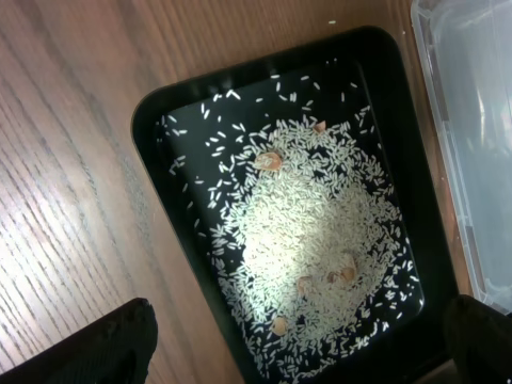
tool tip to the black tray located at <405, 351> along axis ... 0.155 m
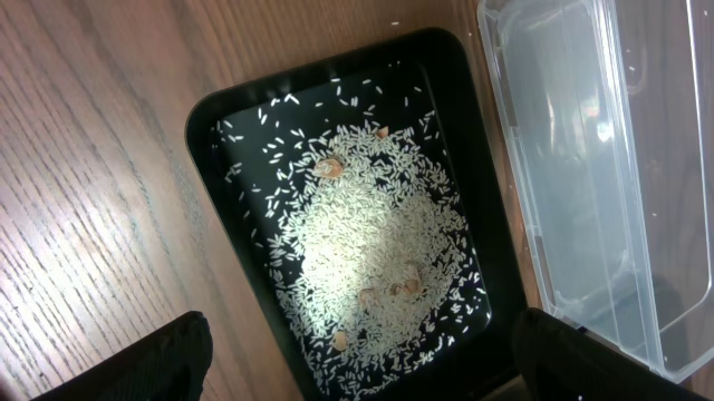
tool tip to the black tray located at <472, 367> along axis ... 0.155 m
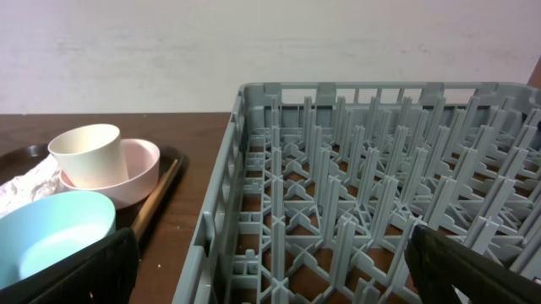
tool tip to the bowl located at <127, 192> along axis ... 0.202 m
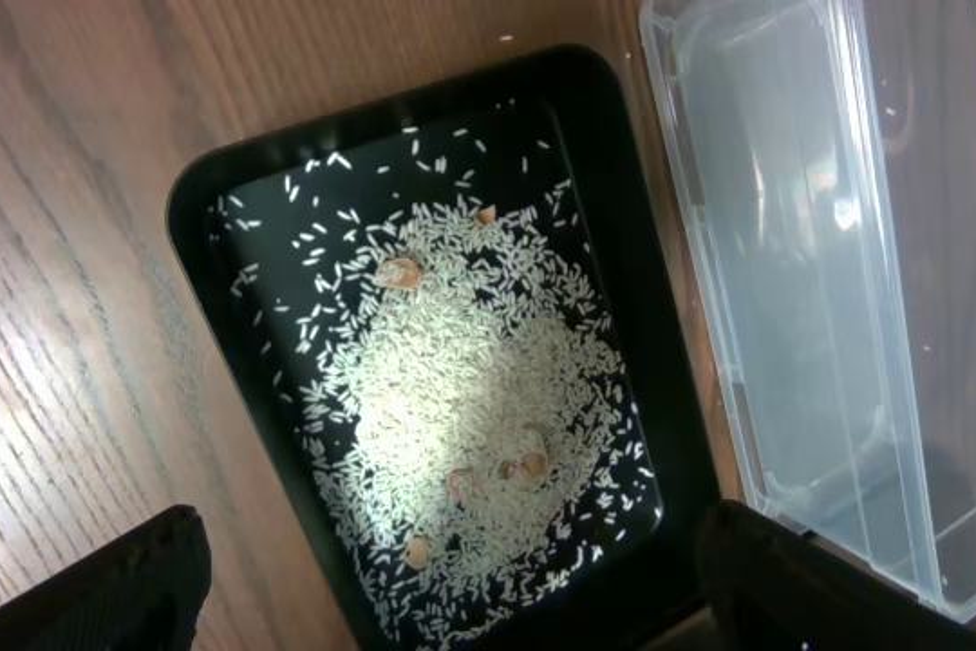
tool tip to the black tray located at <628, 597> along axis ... 0.154 m
